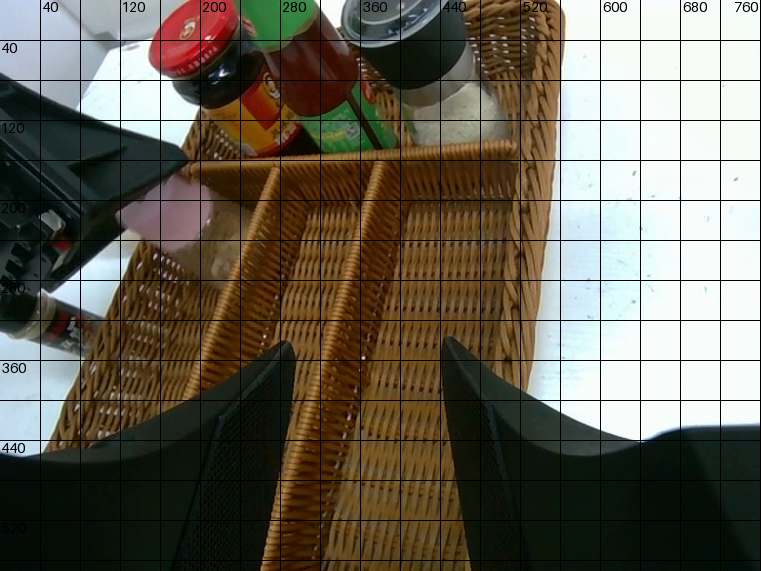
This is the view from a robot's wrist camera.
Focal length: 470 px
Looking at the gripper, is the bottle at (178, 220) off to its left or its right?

Left.

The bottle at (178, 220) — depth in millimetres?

289 millimetres.

